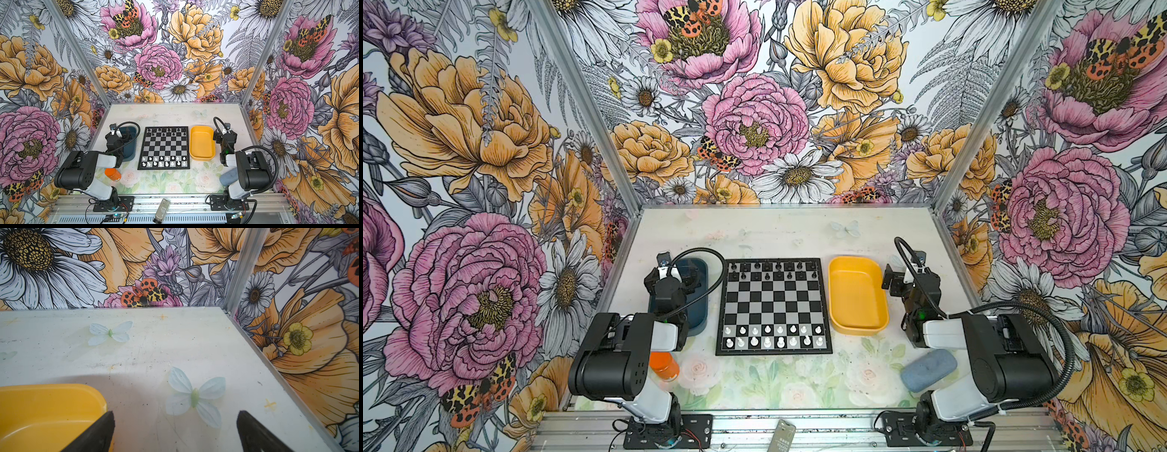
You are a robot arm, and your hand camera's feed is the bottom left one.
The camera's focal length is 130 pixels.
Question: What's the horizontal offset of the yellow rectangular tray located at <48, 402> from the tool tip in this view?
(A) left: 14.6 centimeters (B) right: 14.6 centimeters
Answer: A

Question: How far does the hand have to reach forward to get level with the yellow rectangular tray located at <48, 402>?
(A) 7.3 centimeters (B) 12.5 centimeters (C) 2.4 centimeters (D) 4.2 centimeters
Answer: D

